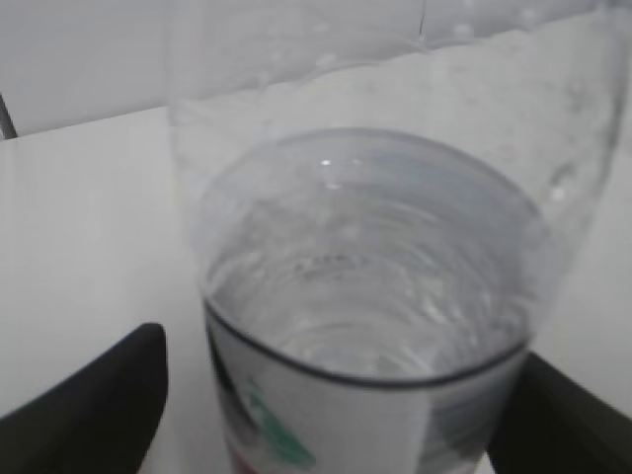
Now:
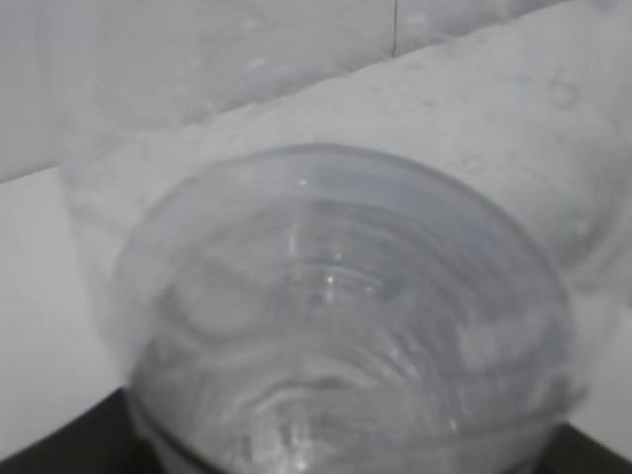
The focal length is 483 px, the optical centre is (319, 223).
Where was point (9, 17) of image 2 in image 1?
out of view
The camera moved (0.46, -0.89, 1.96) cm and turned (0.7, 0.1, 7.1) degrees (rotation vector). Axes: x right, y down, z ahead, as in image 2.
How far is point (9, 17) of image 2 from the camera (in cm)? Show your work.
Match in image 1: out of view, so can't triangulate
Depth by eye: about 27.4 cm
